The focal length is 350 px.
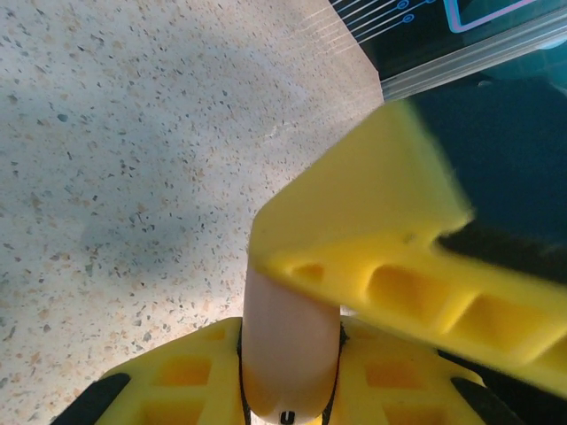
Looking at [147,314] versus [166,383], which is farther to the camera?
[147,314]

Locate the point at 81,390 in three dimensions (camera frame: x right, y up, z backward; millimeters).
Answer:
(-66, -59, -113)

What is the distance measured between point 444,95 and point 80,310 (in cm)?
12.6

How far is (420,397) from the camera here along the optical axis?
62mm

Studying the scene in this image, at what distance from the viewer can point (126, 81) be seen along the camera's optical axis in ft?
0.510

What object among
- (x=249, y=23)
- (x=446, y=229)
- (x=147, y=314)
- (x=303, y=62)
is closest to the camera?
(x=446, y=229)

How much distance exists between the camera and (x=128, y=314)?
0.434 ft

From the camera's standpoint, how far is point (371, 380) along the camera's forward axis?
0.066m

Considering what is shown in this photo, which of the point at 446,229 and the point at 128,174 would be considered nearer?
the point at 446,229

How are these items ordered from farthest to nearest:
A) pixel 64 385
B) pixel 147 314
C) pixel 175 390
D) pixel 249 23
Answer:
pixel 249 23
pixel 147 314
pixel 64 385
pixel 175 390

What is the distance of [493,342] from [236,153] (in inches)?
7.32

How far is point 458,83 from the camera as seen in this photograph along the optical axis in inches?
26.34

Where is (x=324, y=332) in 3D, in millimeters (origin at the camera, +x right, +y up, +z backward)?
(8, -23, -67)

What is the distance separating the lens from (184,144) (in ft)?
0.586

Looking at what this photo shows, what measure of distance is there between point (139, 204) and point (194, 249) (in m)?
0.035

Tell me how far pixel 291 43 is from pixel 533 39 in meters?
0.521

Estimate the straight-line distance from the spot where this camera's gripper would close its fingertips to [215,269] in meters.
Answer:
0.092

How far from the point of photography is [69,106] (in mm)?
130

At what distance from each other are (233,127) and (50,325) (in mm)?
149

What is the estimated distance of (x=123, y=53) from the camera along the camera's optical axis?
158 mm

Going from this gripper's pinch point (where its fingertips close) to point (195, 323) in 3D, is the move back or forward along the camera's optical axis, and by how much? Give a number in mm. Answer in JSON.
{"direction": "forward", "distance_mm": 66}

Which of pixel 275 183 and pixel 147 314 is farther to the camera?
pixel 275 183

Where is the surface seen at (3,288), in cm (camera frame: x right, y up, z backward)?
(-8.3, -2.3, -10.1)

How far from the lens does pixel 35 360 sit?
0.341ft

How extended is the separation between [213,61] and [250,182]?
0.080 meters

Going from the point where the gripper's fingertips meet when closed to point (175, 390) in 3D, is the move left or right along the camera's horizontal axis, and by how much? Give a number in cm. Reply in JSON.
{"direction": "left", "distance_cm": 2.1}

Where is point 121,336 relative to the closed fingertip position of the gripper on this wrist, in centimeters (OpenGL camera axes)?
(-6.2, -1.2, -3.5)
